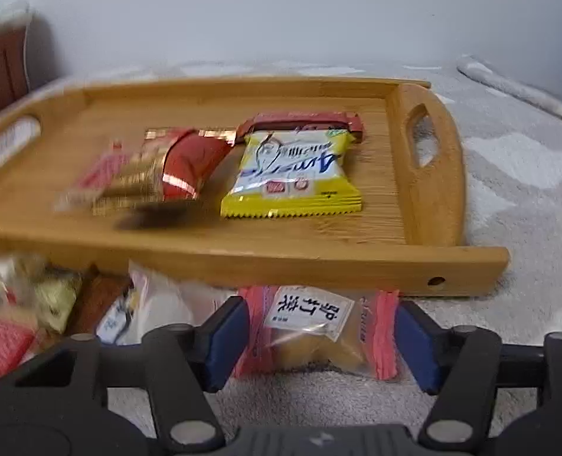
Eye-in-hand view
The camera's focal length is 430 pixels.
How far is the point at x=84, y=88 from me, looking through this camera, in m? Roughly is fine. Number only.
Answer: 0.42
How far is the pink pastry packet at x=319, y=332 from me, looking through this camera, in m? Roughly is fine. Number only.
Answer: 0.14
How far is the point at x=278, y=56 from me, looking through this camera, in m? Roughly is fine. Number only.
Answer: 0.67
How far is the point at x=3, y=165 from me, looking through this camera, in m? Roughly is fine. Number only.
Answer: 0.31
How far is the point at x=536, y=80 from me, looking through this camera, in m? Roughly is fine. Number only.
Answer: 0.61
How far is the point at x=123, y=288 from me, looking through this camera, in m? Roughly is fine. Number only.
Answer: 0.20
